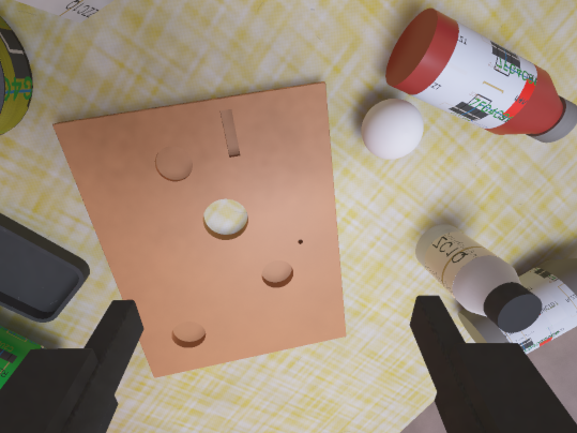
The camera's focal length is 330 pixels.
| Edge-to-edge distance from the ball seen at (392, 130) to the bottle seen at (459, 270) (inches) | 3.3 |
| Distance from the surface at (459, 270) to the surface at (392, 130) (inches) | 4.5 |
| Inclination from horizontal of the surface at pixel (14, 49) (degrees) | 90 |
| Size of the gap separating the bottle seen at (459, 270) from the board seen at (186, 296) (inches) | 2.7 |
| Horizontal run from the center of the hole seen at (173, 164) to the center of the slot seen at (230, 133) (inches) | 1.7 |
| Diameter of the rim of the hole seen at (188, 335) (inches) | 1.1 |
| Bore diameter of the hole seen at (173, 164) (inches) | 1.0 |
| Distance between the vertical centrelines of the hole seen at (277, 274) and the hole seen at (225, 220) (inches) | 2.5 |
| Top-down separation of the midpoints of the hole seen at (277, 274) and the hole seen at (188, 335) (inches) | 3.6 |
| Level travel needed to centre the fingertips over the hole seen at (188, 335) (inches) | 5.1 |
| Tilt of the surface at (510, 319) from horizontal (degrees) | 0 |
